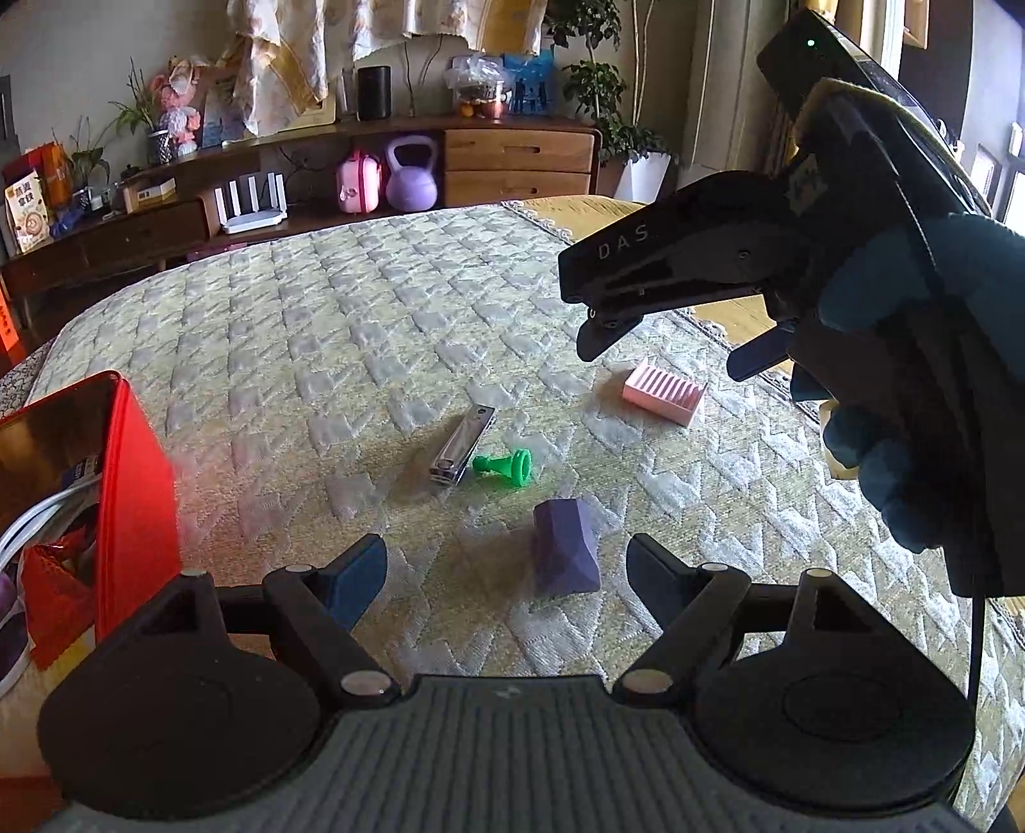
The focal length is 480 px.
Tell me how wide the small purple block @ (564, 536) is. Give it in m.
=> It's about 0.024 meters across.
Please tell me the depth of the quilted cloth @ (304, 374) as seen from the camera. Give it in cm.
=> It's roughly 26.6 centimeters from the lens.
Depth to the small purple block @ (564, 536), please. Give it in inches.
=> Roughly 6.8 inches.
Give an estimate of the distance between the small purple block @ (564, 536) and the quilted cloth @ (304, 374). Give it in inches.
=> That's roughly 7.2 inches.
